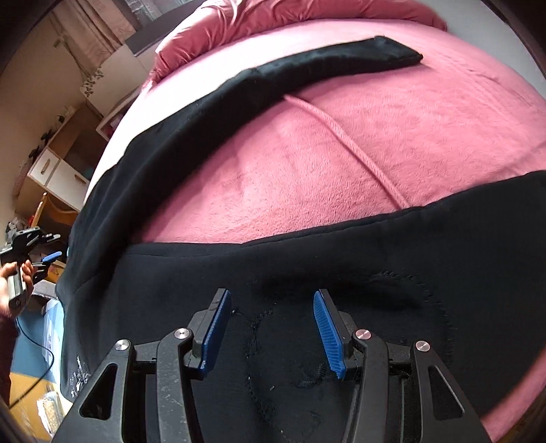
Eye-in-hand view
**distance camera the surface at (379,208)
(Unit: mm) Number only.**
127

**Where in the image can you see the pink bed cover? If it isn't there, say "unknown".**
(324,153)

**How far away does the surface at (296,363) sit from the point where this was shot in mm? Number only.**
108

